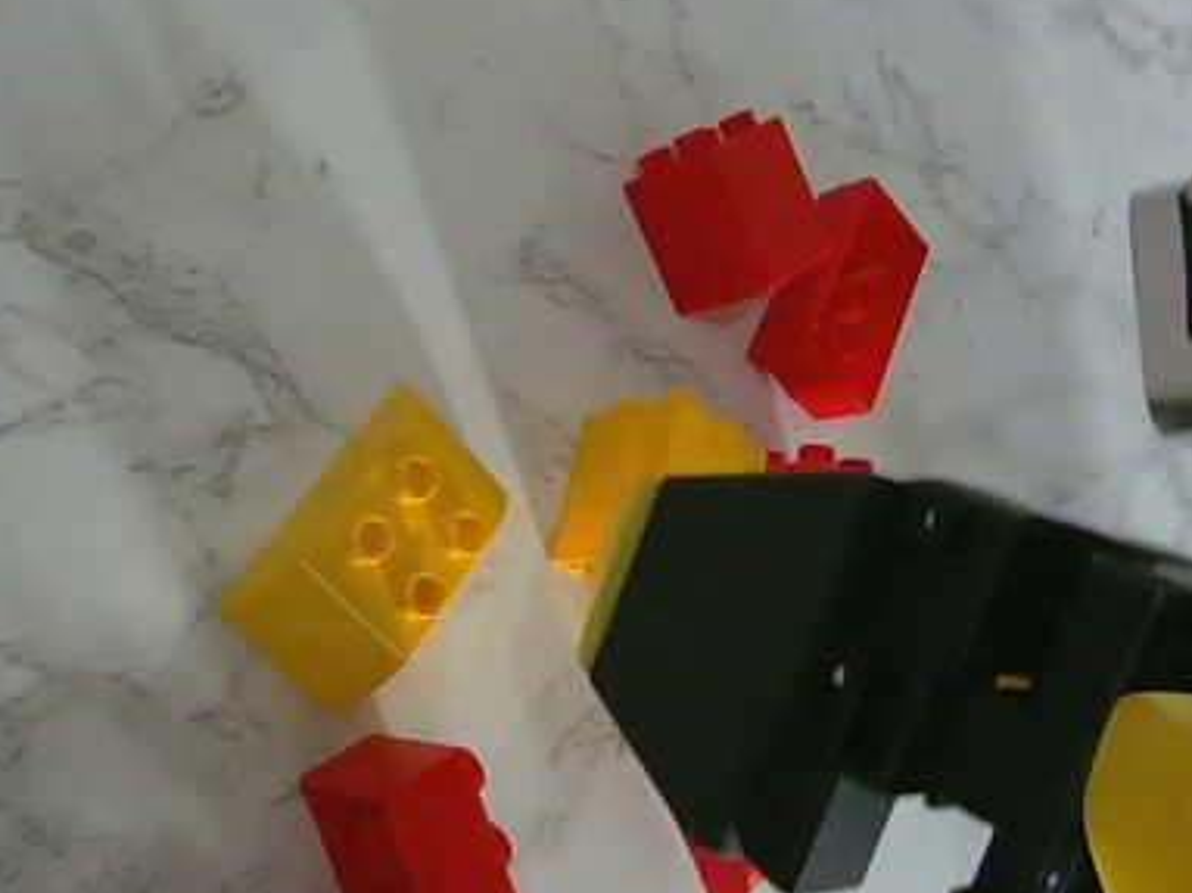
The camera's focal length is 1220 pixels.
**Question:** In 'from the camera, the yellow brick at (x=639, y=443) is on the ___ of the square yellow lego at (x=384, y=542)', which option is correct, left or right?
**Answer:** Right

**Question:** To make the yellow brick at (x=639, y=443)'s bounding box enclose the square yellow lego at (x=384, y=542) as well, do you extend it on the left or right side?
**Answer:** Left

